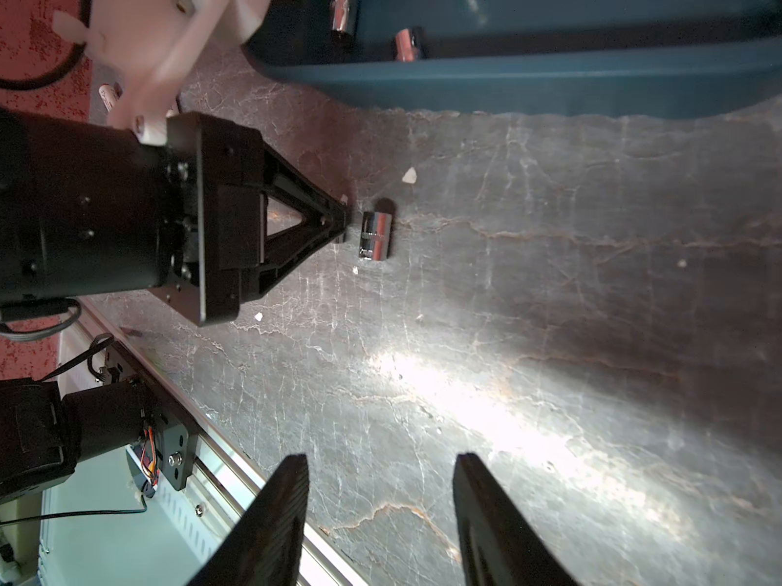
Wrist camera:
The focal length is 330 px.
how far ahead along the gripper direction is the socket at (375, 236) approximately 0.115 meters
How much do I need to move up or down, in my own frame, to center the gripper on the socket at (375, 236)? up: 0.030 meters
